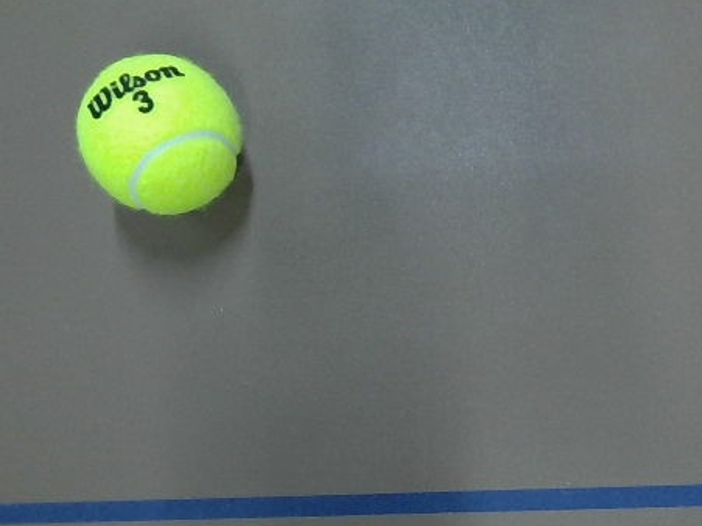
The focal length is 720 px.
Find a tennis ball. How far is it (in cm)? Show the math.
Pixel: (159, 125)
Edge pixels: (77, 134), (242, 134)
Span in the image = 242 - 77 = 165 px
Actual span ≈ 6.7 cm
Depth = focal length * actual span / span in the image = 720 * 6.7 / 165 = 29.2 cm
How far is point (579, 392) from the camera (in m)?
0.33
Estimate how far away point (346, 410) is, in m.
0.34
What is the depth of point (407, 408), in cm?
33.8
